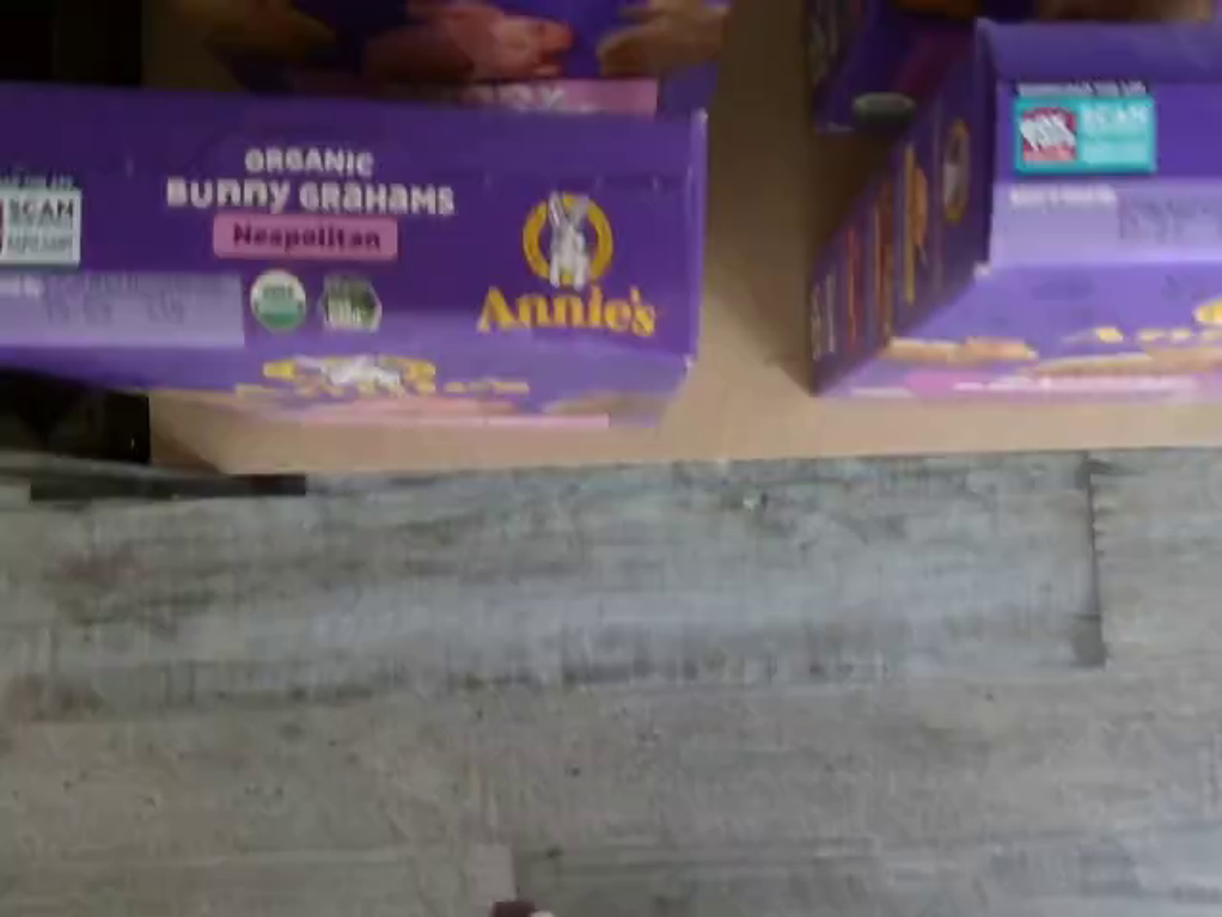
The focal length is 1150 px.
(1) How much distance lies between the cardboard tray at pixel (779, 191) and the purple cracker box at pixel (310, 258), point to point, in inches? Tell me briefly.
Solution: ~9.4 in
